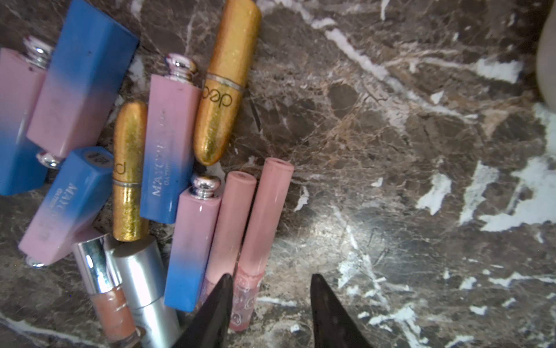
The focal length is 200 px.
[request] How do I reposition the tool tip sideways and up or down so it's aimed at the marble? Use metres.
[reply] 0.066 m right, then 0.075 m up
[request] How do I reposition the tool tip sideways and up or down so it's aimed at the gold lipstick located at <236, 39>? Use metres.
[reply] 0.016 m left, then 0.099 m up
[request] The gold lipstick located at <236, 39> — depth? Use metres.
[reply] Approximately 0.089 m
